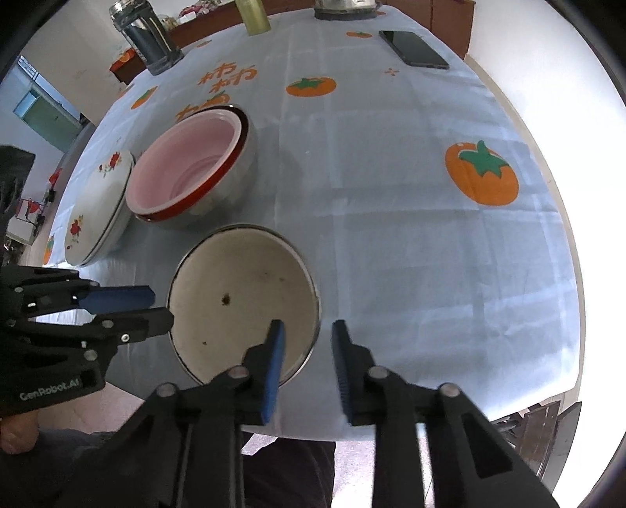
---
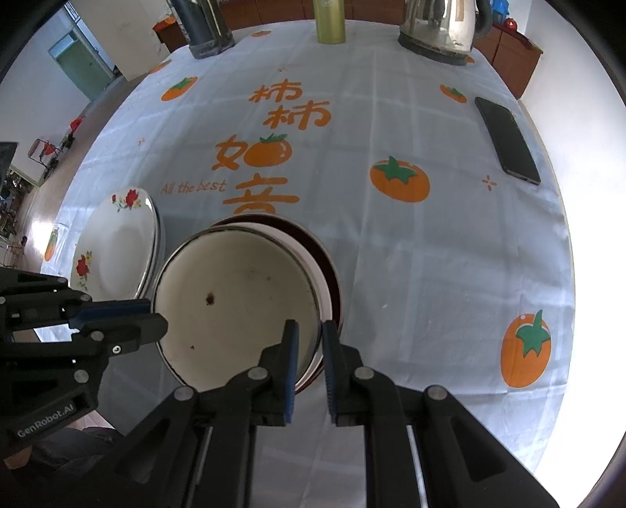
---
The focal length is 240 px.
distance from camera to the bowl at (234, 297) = 16.9 cm.
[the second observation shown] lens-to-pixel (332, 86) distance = 27.4 cm.
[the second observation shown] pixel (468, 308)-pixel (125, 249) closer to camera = Pixel (468, 308).
